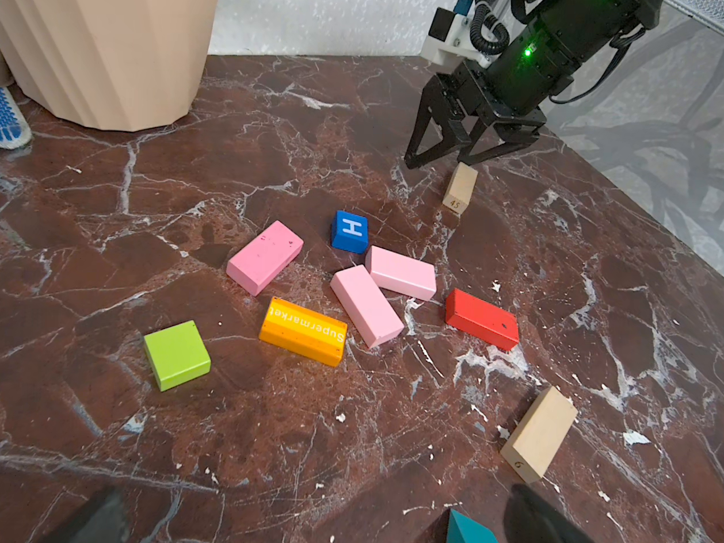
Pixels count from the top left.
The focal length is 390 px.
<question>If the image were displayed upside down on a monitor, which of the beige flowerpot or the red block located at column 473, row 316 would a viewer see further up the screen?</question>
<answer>The red block.</answer>
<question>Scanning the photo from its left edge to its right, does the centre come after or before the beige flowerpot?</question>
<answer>After.</answer>
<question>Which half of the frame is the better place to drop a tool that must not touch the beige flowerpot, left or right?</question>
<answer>Right.</answer>
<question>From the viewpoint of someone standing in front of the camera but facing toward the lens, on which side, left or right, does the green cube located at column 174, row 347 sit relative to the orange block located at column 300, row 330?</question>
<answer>Right.</answer>
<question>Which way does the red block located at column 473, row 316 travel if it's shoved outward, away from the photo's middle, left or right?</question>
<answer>Right.</answer>
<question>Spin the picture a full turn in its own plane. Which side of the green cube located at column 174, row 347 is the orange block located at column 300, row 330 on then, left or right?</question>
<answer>Right.</answer>
